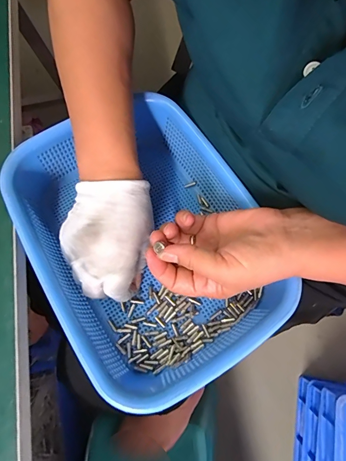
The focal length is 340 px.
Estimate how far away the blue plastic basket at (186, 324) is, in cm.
35.6
